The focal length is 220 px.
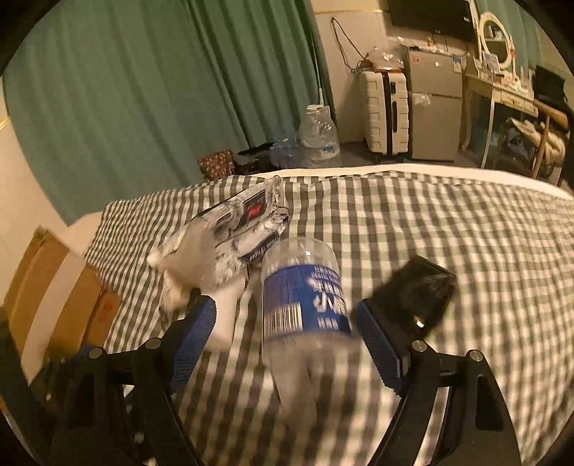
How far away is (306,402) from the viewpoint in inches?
5.05

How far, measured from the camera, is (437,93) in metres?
0.894

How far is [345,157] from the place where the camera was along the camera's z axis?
1.475 m

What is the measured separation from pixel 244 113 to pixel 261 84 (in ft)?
1.001

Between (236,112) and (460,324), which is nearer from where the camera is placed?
(460,324)

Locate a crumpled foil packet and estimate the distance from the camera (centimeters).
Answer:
[248, 219], 17.2 centimeters

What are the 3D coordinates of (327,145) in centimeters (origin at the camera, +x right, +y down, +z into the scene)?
(24.4, -57.6, 124.1)

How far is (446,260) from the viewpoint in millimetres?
165

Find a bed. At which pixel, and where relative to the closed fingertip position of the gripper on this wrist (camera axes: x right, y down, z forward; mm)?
(448, 251), offset (152, -26, 39)

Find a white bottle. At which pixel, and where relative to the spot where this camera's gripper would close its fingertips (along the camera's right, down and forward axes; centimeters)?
[226,315], offset (-5.1, 2.7, 4.3)

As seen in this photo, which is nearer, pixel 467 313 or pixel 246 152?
pixel 467 313

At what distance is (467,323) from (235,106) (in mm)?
2000

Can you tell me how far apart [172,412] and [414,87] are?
5.021ft

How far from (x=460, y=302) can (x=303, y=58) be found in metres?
1.823

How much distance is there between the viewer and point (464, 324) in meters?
0.129

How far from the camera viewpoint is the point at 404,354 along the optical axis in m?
0.066

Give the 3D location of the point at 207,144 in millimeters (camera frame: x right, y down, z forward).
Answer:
(-615, -733, 1512)

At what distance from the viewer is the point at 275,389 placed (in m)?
0.141

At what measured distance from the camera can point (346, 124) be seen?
61.11 inches
